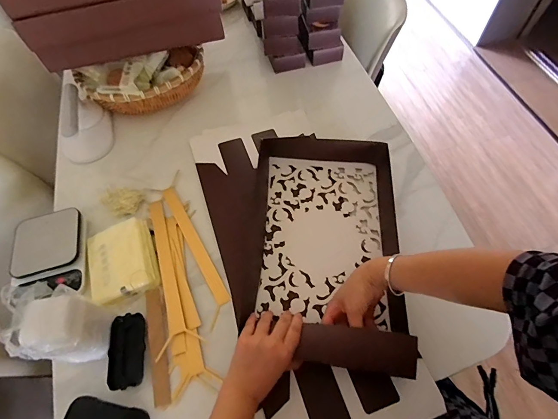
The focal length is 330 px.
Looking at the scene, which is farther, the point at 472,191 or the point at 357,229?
the point at 472,191

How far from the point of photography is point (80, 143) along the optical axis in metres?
0.747

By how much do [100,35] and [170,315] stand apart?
592 mm

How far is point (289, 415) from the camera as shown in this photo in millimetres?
491

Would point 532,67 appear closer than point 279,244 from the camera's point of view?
No

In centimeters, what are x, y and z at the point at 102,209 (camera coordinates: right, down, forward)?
(-36.5, 0.0, 68.7)

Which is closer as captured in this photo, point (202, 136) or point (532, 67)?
point (202, 136)

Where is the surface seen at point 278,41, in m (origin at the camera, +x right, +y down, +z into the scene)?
(-0.002, -0.423, 0.835)

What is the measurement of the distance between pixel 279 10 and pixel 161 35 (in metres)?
0.270

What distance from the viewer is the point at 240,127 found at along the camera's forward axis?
0.799 meters

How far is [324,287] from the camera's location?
1.918 feet

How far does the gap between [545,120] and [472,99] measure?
35.1 centimetres

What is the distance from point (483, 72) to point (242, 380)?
2129 mm

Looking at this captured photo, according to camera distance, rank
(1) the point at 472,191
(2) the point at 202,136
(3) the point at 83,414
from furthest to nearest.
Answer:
(1) the point at 472,191 > (2) the point at 202,136 > (3) the point at 83,414

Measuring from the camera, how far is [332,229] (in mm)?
639

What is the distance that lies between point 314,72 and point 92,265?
2.500 feet

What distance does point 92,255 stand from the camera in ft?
2.005

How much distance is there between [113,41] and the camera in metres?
0.711

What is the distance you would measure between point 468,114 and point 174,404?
1.868 m

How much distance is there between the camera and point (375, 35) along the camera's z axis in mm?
950

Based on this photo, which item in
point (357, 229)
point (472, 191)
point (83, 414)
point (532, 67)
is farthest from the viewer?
point (532, 67)

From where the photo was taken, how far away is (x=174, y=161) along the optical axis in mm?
743

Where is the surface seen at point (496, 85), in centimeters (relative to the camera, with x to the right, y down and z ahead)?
(118.1, -67.0, 180.3)
